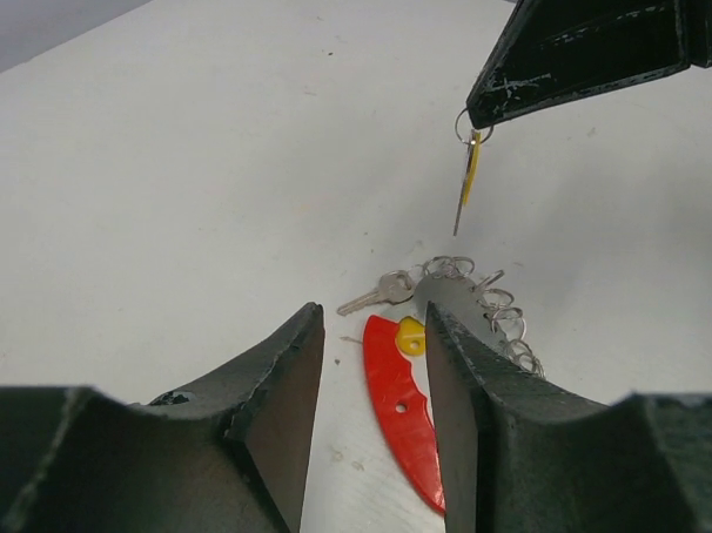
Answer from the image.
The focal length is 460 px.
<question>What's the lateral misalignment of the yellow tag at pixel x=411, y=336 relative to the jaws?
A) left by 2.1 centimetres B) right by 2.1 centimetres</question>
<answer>B</answer>
